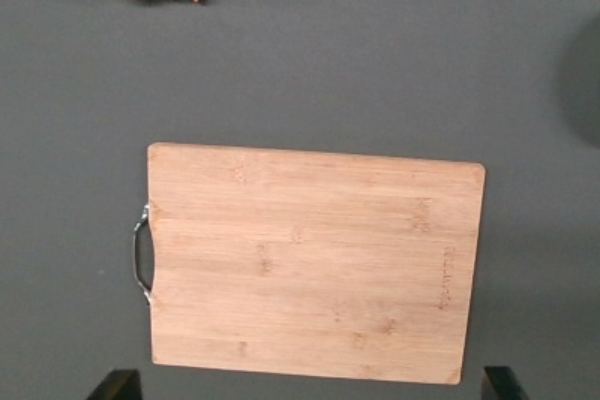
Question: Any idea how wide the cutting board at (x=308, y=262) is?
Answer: 12.8 in

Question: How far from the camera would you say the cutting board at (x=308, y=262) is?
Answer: 23.5 in

